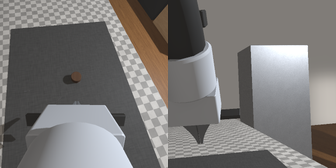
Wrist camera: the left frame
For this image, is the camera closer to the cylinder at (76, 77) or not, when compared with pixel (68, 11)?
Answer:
yes
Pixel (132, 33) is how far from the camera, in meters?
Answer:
Somewhere near 1.376 m.
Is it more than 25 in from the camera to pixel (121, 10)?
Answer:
yes
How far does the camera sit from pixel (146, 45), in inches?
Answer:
Roughly 52.2 in.
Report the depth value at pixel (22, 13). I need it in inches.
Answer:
Its depth is about 14.3 in.
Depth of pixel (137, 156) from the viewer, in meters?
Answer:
Depth: 0.243 m.
